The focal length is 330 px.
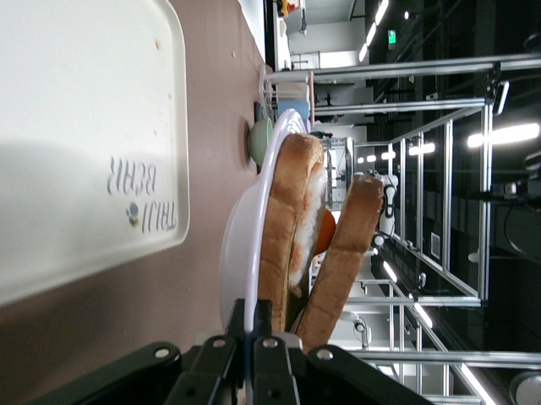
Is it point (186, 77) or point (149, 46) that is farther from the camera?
point (186, 77)

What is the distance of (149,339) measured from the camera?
313mm

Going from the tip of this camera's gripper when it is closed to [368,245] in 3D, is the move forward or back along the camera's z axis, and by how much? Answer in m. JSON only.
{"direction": "forward", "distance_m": 0.029}

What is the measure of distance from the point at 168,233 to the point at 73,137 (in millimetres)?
165

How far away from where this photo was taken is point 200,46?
49.2 cm

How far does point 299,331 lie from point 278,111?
1.007 meters

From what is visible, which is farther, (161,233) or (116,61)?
(161,233)

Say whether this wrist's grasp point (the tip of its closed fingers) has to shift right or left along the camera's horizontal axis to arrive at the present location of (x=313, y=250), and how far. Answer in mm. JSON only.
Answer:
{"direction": "right", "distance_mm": 36}

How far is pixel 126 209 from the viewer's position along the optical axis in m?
0.282

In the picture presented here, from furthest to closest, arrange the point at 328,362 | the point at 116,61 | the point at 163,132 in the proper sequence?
the point at 163,132 > the point at 116,61 > the point at 328,362

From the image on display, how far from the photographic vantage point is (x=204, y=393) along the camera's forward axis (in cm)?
8.8

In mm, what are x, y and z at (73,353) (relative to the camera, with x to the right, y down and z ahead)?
(-131, 97, 213)

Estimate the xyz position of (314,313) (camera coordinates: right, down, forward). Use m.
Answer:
(0.025, 0.063, 0.193)

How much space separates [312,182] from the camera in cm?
20.0

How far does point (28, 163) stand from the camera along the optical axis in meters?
0.184

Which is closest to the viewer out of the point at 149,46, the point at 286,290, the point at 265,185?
the point at 265,185

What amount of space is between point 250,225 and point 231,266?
0.023 meters

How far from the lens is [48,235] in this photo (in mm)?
197

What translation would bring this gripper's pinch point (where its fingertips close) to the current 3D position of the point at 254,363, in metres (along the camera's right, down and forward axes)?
(0.004, -0.010, -0.056)

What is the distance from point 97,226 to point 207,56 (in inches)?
14.99

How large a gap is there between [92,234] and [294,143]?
0.161 m

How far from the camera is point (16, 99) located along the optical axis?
178 mm

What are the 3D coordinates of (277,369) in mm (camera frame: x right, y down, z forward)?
(1, 52, 103)

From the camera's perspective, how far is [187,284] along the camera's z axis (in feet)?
1.353

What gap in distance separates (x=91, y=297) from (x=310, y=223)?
0.542 feet

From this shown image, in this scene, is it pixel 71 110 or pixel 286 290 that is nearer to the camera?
pixel 286 290

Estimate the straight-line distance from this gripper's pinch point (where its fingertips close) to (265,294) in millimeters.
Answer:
23
